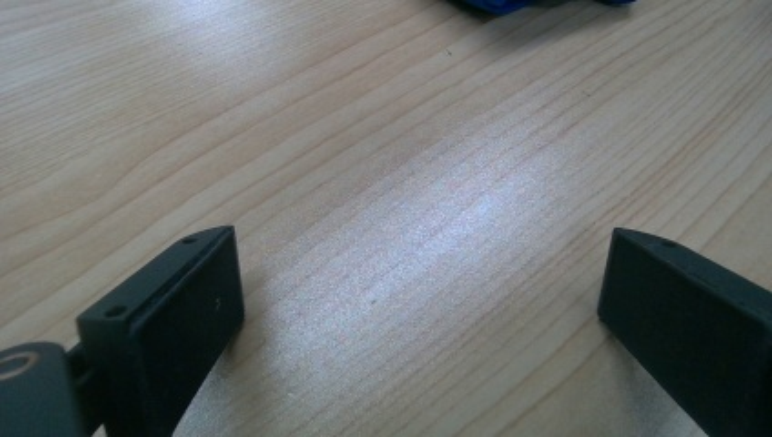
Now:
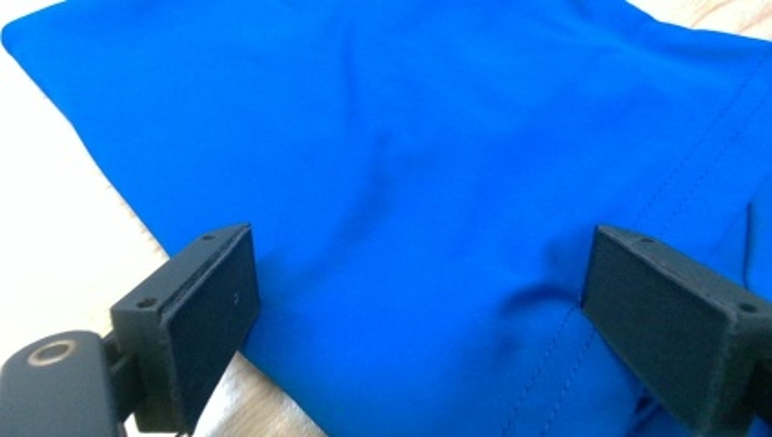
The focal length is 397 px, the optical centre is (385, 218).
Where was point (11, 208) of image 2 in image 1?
out of view
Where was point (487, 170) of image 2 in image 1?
out of view
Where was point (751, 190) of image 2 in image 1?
out of view
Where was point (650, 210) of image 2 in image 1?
out of view
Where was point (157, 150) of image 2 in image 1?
out of view
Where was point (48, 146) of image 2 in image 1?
out of view
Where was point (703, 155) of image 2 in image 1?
out of view
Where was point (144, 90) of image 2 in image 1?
out of view
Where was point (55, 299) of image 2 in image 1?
out of view
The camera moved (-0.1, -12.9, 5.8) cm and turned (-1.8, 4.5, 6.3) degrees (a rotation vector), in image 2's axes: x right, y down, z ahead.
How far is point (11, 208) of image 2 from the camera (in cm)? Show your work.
Match in image 1: out of view, so can't triangulate
Depth by eye: about 11.4 cm
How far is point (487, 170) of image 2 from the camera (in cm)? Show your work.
Match in image 1: out of view, so can't triangulate
Depth by eye: about 11.2 cm
